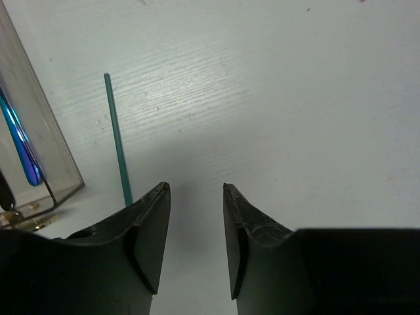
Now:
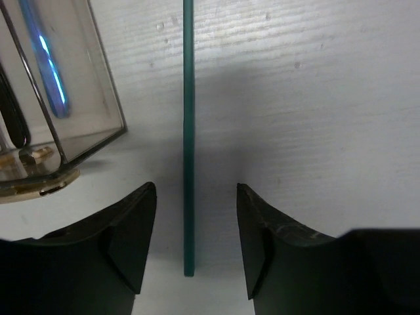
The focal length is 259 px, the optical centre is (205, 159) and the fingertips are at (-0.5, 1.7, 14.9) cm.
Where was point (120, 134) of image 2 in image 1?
[80, 187]
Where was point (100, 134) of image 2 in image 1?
[68, 189]
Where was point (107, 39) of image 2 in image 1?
[66, 132]
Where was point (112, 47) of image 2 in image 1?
[69, 136]
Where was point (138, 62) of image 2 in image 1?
[86, 142]
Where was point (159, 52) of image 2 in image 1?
[99, 135]
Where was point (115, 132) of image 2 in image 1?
[77, 187]
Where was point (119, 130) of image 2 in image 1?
[79, 185]
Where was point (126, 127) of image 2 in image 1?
[84, 183]
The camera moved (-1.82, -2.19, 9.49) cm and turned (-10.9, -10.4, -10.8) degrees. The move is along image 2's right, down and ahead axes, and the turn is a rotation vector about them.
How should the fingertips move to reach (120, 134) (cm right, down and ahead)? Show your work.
In image 1: (80, 187)
Lens distortion: small
With the camera's turn undone = (80, 187) rotated by (10.9, 10.4, 10.8) degrees = (135, 119)
Shift in x = 135 - 120 = 15 px
Pixels from centre = 135 - 205 = -70 px
Depth = (focal length × move right - pixels from centre × move ahead) / shift = (259 × (-1.82) - (-70) × 9.49) / 15 = (-471.38 - (-664.3)) / 15 = 192.92 / 15 = 12.9 cm
Right of the camera = (x - centre x) × depth / focal length = (120 - 205) × 12.9 / 259 = -4.2 cm
Down from the camera = (y - centre y) × depth / focal length = (134 - 159) × 12.9 / 259 = -1.2 cm
From the fingertips = (right, down, depth) - fingertips = (-4.2, -1.2, 12.9) - (-0.5, 1.7, 14.9) = (-3.7, -2.9, -2.0) cm
Is that point where the fingertips would close? no
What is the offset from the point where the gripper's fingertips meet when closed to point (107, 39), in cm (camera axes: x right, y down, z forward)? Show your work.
In image 1: (66, 132)
Lens distortion: small
With the camera's turn undone = (66, 132) rotated by (10.9, 10.4, 10.8) degrees = (128, 64)
Shift in y = 64 - 39 = 25 px
Pixels from centre = 64 - 159 = -95 px
Depth = (focal length × move down - pixels from centre × move ahead) / shift = (259 × (-2.19) - (-95) × 9.49) / 25 = (-567.21 - (-901.55)) / 25 = 334.34 / 25 = 13.4 cm
Right of the camera = (x - centre x) × depth / focal length = (107 - 205) × 13.4 / 259 = -5.1 cm
Down from the camera = (y - centre y) × depth / focal length = (39 - 159) × 13.4 / 259 = -6.2 cm
From the fingertips = (right, down, depth) - fingertips = (-5.1, -6.2, 13.4) - (-0.5, 1.7, 14.9) = (-4.6, -7.9, -1.5) cm
Is that point where the fingertips would close? no
